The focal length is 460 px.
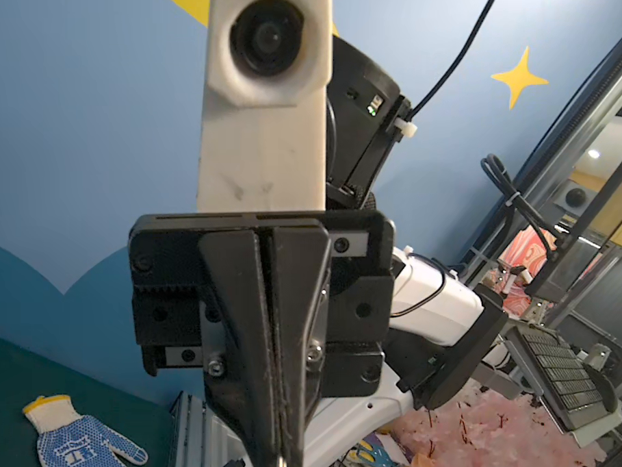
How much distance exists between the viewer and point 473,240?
770mm

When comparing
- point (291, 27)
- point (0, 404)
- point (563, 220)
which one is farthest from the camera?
point (563, 220)

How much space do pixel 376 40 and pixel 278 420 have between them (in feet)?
1.965

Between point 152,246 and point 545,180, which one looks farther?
point 545,180

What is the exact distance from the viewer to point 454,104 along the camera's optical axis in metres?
0.703

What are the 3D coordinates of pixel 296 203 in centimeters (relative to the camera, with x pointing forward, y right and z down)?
(17.2, -0.7, -0.9)

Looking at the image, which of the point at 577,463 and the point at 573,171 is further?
the point at 577,463

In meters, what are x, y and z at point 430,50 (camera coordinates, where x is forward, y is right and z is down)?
(0.671, 0.141, -0.207)

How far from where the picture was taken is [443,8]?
660 mm

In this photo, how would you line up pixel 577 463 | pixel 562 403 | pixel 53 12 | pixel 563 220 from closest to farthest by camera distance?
pixel 53 12 < pixel 562 403 < pixel 563 220 < pixel 577 463

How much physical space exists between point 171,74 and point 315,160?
51.6cm

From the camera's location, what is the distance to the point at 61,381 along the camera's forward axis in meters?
0.618

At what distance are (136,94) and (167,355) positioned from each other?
51.1 cm

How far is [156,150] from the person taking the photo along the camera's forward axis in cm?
64.0

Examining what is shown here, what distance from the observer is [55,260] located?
0.648 m

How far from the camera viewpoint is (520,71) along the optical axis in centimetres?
70.8

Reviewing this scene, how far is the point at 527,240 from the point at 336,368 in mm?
628

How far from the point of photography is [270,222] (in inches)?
6.42

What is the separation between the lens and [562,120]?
73.6 centimetres

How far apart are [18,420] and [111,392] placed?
0.161 metres

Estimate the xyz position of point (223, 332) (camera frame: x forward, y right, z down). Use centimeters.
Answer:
(16.4, -3.3, 3.5)

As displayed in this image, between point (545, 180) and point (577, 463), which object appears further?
point (577, 463)

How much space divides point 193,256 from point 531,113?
673 millimetres
